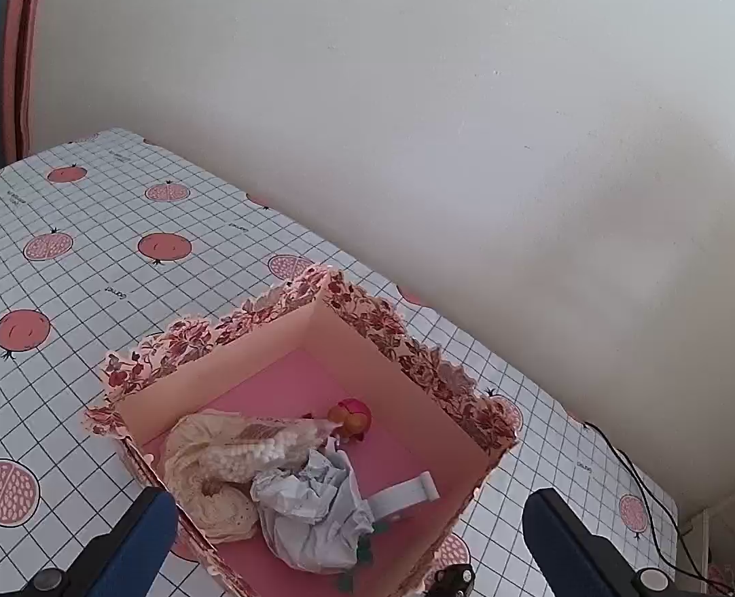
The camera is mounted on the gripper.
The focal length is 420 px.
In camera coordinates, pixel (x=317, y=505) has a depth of 250mm.
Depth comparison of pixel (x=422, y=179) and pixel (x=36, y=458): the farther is pixel (x=422, y=179).
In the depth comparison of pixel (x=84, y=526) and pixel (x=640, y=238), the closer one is pixel (x=84, y=526).
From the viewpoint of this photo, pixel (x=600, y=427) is 571mm away.
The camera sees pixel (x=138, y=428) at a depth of 283mm.
